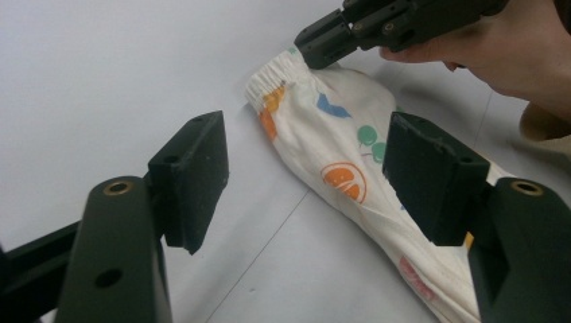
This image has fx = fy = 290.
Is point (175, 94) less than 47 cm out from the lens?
Yes.
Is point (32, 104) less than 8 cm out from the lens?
No.
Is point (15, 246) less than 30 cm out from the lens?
Yes.
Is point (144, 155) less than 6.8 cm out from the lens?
No.
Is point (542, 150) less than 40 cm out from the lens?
Yes.
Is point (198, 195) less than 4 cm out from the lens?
No.
